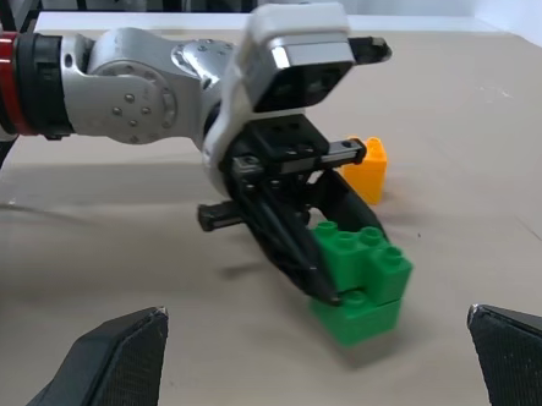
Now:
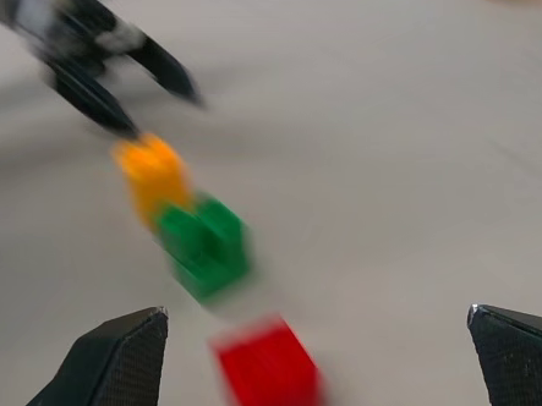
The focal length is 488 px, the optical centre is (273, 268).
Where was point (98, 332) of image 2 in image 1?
on the gripper
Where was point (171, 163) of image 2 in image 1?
moved
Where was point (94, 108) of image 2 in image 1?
moved
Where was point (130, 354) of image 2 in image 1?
on the gripper
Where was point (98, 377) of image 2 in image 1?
on the gripper
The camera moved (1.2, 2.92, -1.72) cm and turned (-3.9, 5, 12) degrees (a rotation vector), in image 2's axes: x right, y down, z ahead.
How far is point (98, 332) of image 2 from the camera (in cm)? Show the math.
Match in image 1: it moves with the camera, so can't triangulate
Depth ≈ 8.0 cm
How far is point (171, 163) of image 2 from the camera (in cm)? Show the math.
Match in image 1: it moved, so can't triangulate
Depth ≈ 26.4 cm
